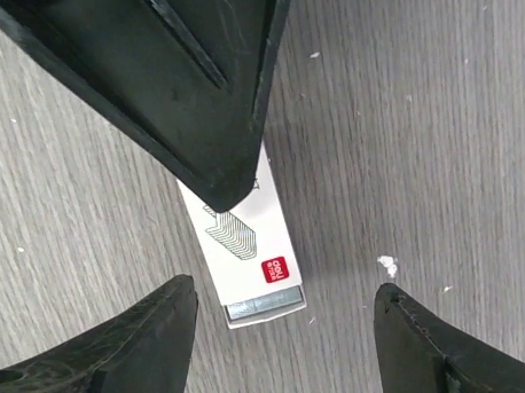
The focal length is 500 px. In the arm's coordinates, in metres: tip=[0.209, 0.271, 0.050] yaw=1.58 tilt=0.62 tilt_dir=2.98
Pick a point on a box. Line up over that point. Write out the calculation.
Box: pixel (244, 236)
Going straight down, the gripper lands at: (275, 262)
Offset right in the image ≈ -0.011 m
Offset up in the image ≈ 0.009 m
Image right, in the arm's axes = (cos(yaw), sin(yaw)) = (cos(1.58), sin(1.58)) = (-0.009, 1.000)
Image up, in the arm's axes = (-sin(yaw), cos(yaw)) = (-1.000, -0.009)
Move = offset right × image right + offset up × image up = -0.011 × (-0.009, 1.000) + 0.009 × (-1.000, -0.009) = (-0.009, -0.011) m
Target = tip + move = (0.209, 0.271) + (-0.009, -0.011) = (0.200, 0.260) m
Distance to move = √((-0.009)² + (-0.011)²) = 0.014 m
Lined up before the move (within 0.02 m)? 0.014 < 0.02, so yes
